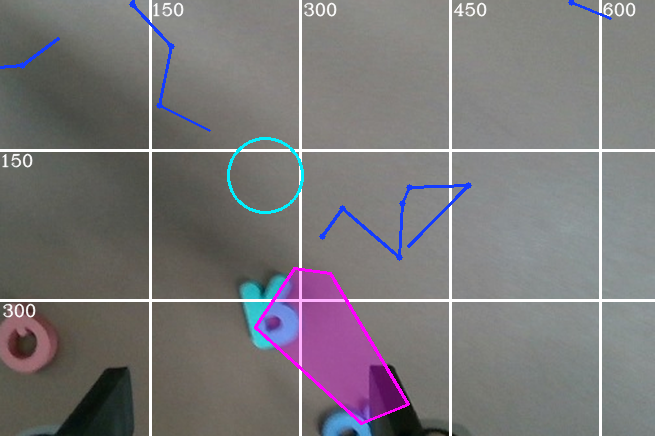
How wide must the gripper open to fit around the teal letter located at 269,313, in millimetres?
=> 25 millimetres
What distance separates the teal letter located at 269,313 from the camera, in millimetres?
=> 255 millimetres
